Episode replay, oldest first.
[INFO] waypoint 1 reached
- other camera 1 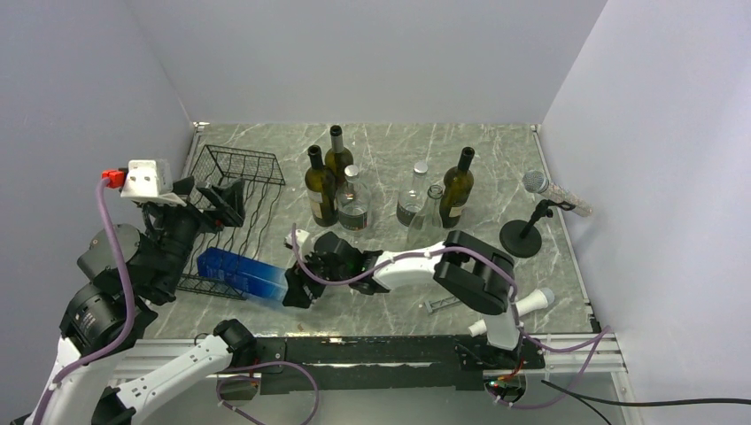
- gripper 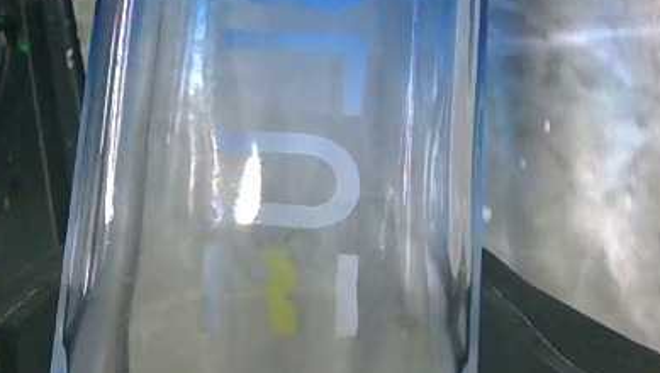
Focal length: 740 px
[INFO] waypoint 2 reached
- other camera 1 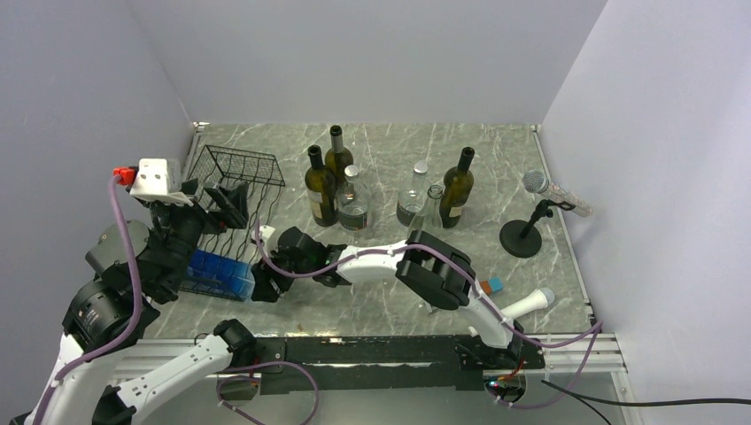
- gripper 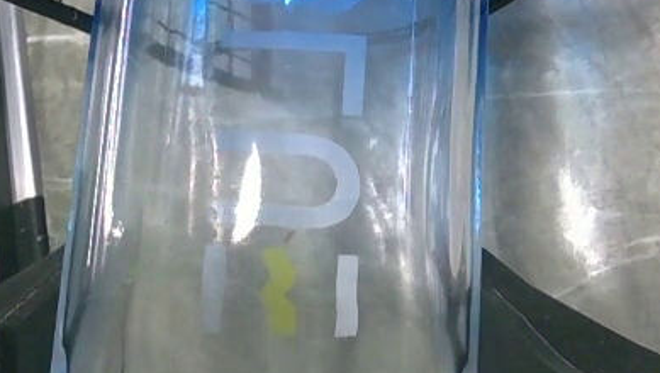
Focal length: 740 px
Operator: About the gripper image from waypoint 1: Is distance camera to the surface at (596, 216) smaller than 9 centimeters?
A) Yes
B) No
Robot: B
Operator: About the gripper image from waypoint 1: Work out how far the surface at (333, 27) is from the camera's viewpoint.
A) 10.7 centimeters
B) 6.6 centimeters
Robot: A
